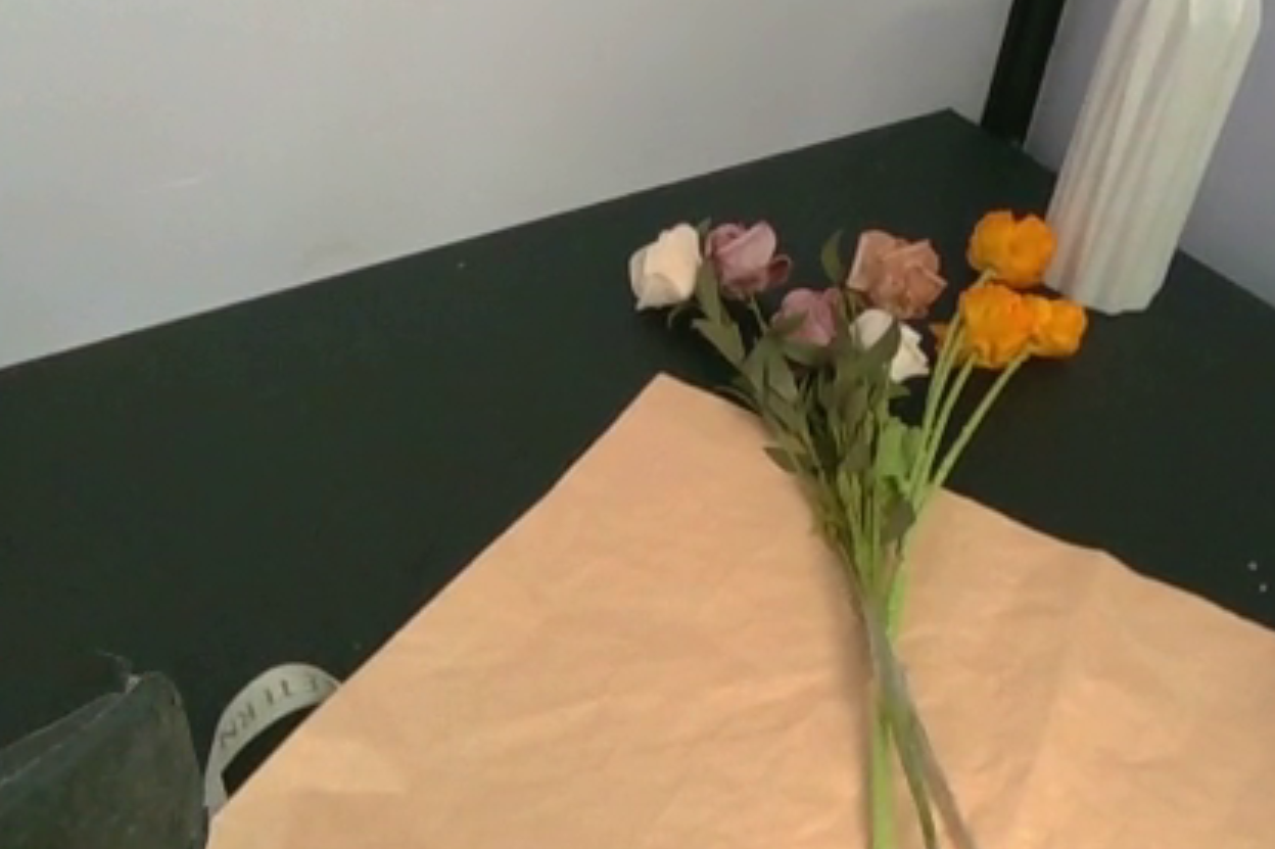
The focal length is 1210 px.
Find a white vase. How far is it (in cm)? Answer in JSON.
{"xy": [1178, 47], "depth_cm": 65.1}
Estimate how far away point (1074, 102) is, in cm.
96.0
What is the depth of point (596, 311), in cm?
69.7
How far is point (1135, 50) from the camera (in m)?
0.67
